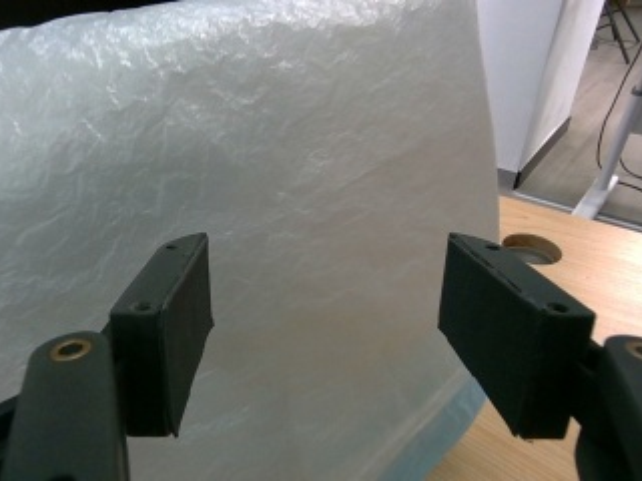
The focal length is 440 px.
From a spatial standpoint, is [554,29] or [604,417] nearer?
[604,417]

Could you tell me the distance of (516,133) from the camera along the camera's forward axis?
1.695 metres

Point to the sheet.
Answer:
[265,151]

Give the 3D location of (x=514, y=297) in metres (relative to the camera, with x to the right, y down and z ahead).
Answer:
(0.033, 0.010, 0.078)

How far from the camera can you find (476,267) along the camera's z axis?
9.1cm

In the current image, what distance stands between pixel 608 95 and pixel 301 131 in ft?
10.500

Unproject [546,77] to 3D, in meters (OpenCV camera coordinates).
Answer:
(0.795, -0.579, 1.599)

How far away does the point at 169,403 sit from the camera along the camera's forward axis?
0.066 meters

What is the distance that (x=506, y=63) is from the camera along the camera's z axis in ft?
5.224

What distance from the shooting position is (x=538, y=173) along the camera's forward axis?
1883 mm

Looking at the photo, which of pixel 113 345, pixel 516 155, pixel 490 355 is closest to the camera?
pixel 113 345

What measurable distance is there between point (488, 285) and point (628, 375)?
2.8cm

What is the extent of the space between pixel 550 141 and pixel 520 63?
23.39 inches

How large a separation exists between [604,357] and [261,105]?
105 millimetres

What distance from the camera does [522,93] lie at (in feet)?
5.314

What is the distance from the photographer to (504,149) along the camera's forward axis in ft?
5.721

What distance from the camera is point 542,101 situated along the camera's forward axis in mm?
1697

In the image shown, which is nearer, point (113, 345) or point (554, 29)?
point (113, 345)
